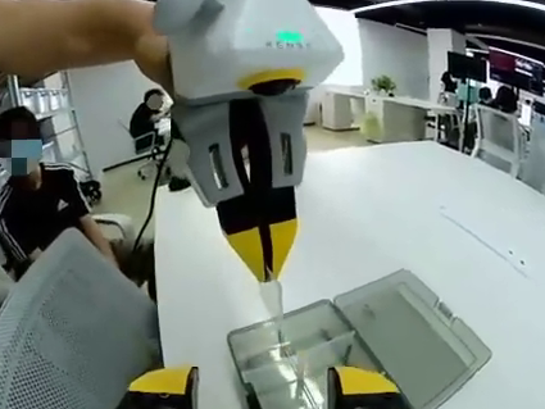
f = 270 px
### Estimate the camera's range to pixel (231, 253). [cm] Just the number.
44.2

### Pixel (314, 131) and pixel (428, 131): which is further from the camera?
pixel (314, 131)

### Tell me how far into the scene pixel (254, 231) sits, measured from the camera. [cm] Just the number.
17.0

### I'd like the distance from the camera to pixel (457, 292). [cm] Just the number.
31.1

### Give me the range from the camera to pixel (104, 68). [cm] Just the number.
321.9

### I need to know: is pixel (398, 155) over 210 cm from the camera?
No

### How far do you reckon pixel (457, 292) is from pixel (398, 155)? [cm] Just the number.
68.5

